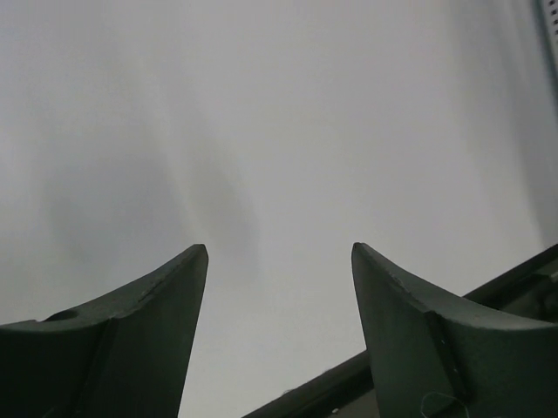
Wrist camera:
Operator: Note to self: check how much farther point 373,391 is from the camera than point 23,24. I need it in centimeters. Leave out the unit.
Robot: 8.6
